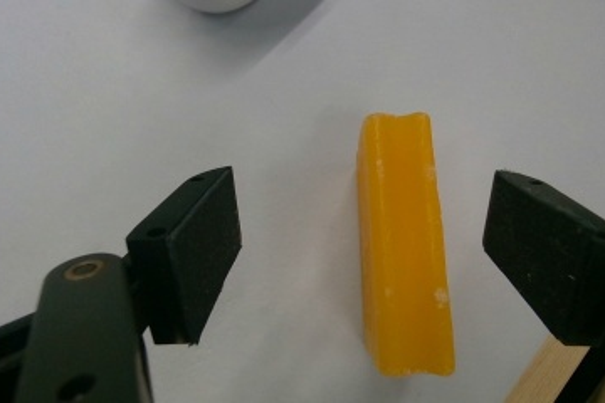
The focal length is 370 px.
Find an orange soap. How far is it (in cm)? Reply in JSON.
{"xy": [405, 289], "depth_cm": 14.0}
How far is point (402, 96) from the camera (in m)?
0.23
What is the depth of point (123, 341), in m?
0.06
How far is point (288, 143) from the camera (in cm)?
22.4
